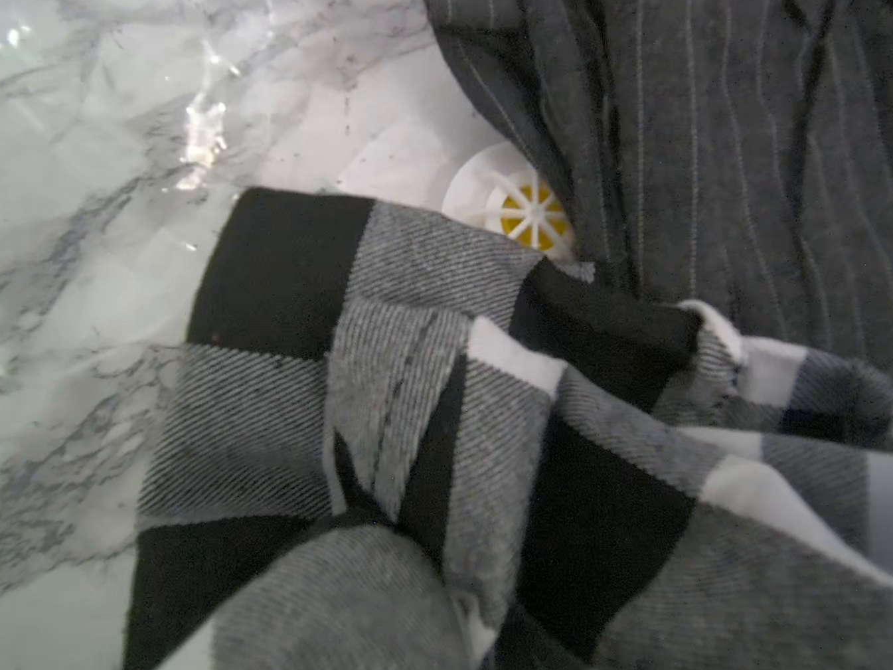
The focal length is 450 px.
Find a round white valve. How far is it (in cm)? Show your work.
Location: (483, 192)
Opposite edges: (458, 172), (564, 213)
Span in pixels = √((564 − 458)² + (213 − 172)²) = 114 px
Real span ≈ 3.6 cm
Distance = focal length × real span ÷ span in pixels = 450 × 3.6 ÷ 114 = 14.2 cm
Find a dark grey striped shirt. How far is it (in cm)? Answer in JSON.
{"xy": [804, 173], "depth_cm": 13.2}
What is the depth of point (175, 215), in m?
0.139
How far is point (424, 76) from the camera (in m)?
0.148
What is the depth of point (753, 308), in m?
0.118
